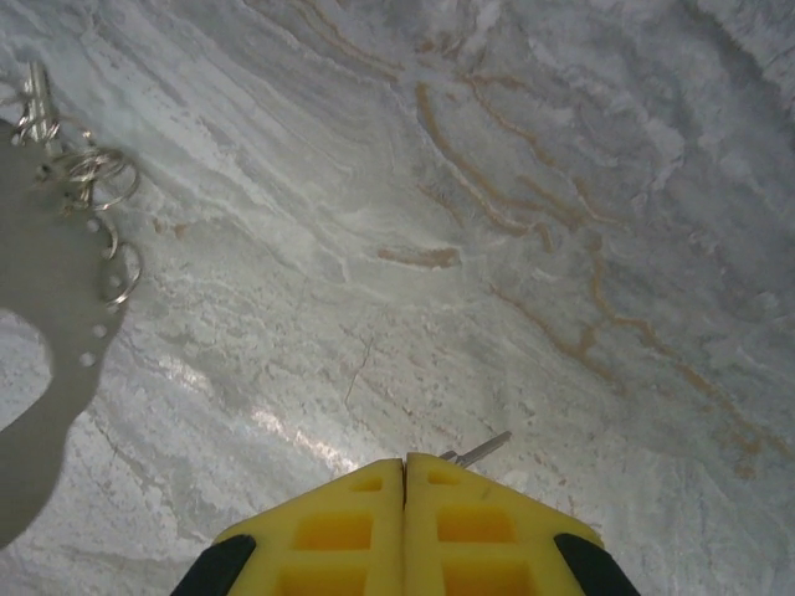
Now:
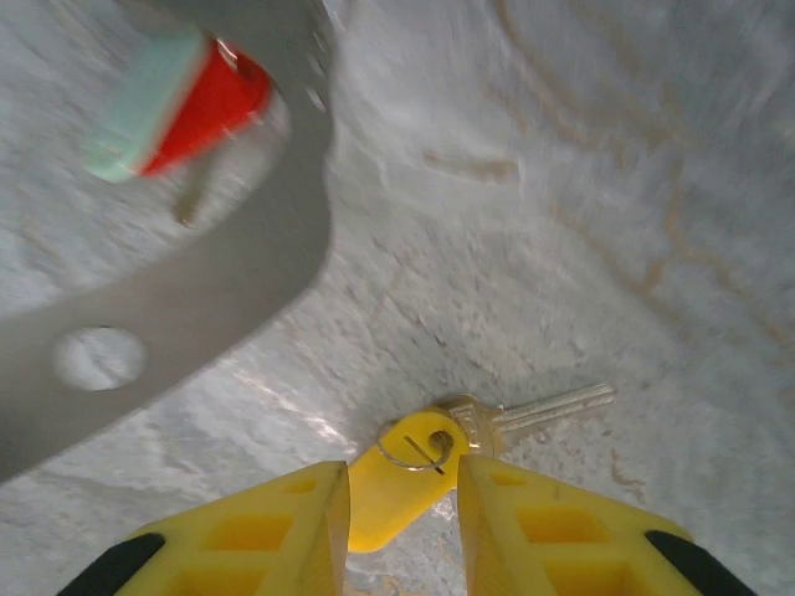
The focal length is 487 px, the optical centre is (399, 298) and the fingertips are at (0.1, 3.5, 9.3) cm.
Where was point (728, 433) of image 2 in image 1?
[671, 475]
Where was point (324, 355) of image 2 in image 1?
[310, 431]
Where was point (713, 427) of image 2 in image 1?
[657, 471]
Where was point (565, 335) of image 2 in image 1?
[516, 398]
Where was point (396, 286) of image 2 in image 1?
[365, 365]
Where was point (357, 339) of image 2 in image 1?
[335, 414]
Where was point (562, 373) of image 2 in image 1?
[516, 431]
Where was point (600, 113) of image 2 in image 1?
[525, 201]
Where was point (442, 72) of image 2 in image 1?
[386, 177]
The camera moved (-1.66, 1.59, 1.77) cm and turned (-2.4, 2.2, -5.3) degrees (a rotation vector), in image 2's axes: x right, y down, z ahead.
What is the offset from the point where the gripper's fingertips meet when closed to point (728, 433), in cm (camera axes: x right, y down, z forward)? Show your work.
Same point in image 1: (671, 475)
Lens distortion: small
With the camera's turn undone = (671, 475) rotated by (2.4, -2.2, 5.3) degrees = (627, 472)
Disparity in x = 627 - 728 = -101 px
Pixels from centre = 627 - 399 = 228 px
Depth = (focal length · move right - pixels from centre · move ahead) / disparity = (487 · (-1.66) - 228 · 1.77) / (-101) = (-808.42 - 403.56) / (-101) = -1211.98 / (-101) = 12.0 cm
Right of the camera = (x - centre x) · depth / focal length = (728 - 399) · 12.0 / 487 = 8.1 cm
Down from the camera = (y - centre y) · depth / focal length = (433 - 298) · 12.0 / 487 = 3.3 cm
Offset = (right, down, depth) - fingertips = (8.1, 3.3, 12.0) - (0.1, 3.5, 9.3) = (8.0, -0.2, 2.7) cm
Between the fingers? no
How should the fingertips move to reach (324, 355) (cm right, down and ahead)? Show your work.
Same point in image 1: (310, 431)
Lens distortion: small
With the camera's turn undone = (310, 431) rotated by (2.4, -2.2, 5.3) degrees = (281, 401)
Disparity in y = 401 - 355 = 46 px
Pixels from centre = 401 - 298 = 103 px
Depth = (focal length · move down - pixels from centre · move ahead) / disparity = (487 · 1.59 - 103 · 1.77) / 46 = (774.33 - 182.31) / 46 = 592.02 / 46 = 12.9 cm
Right of the camera = (x - centre x) · depth / focal length = (324 - 399) · 12.9 / 487 = -2.0 cm
Down from the camera = (y - centre y) · depth / focal length = (355 - 298) · 12.9 / 487 = 1.5 cm
Offset = (right, down, depth) - fingertips = (-2.0, 1.5, 12.9) - (0.1, 3.5, 9.3) = (-2.1, -2.0, 3.6) cm
Between the fingers? no
